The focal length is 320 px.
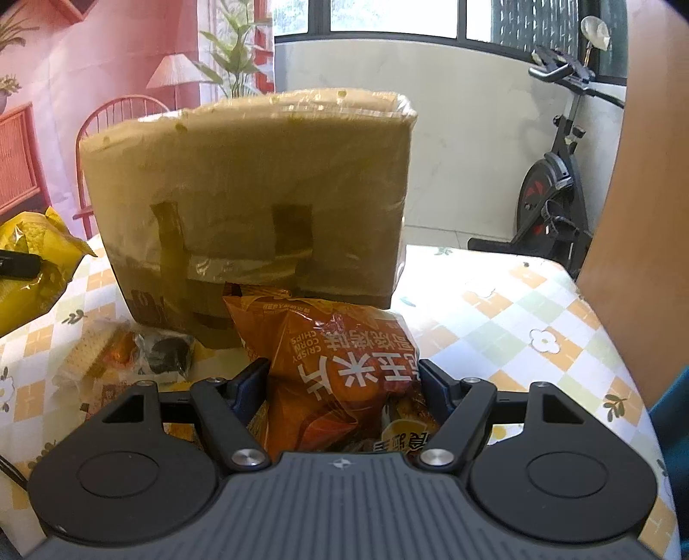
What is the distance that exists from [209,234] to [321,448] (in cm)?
18.8

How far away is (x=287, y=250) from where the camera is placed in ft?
0.754

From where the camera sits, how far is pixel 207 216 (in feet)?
0.732

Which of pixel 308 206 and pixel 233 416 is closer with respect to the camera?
pixel 233 416

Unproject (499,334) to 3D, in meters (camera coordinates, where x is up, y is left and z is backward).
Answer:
(-0.053, -0.171, -0.320)

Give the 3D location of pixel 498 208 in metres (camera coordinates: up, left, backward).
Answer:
(0.415, -0.823, -1.529)

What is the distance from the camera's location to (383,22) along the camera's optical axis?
4.036 ft

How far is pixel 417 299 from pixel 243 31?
1.317 metres

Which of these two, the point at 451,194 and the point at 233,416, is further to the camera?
the point at 451,194

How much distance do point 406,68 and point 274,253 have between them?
1.466 m

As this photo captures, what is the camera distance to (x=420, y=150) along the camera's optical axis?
4.786 ft

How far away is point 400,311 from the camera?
355 mm

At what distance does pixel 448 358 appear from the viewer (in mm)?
296

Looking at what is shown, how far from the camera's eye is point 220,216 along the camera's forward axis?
0.221 m

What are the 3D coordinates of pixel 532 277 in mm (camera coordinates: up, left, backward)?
(13, -278, -415)

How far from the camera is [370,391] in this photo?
0.110 metres

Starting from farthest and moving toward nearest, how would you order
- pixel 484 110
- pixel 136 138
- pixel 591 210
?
pixel 484 110
pixel 591 210
pixel 136 138

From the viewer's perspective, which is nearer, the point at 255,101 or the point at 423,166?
the point at 255,101

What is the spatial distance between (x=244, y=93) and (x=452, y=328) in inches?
50.54

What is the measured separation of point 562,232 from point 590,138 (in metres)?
0.760

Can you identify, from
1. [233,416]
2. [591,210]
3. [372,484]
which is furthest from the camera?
[591,210]

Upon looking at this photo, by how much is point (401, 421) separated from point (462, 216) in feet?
5.468

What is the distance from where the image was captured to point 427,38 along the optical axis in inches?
47.49
